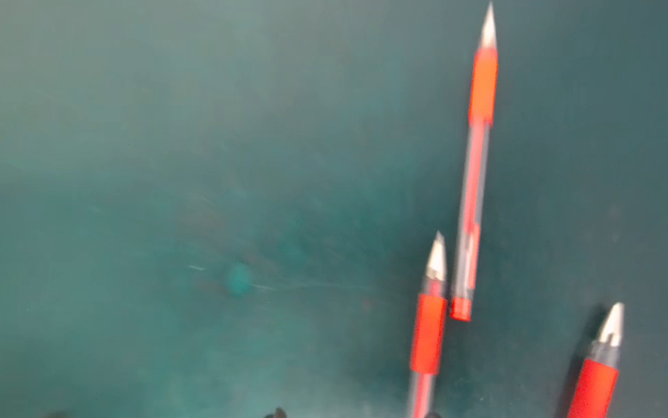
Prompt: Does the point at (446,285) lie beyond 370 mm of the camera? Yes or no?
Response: No.

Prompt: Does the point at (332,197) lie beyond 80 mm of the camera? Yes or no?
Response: Yes.

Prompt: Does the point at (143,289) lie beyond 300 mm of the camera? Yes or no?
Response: No.

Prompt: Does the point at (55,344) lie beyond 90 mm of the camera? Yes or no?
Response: Yes.

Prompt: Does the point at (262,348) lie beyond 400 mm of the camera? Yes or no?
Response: No.

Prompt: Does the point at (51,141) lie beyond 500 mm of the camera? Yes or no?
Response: No.

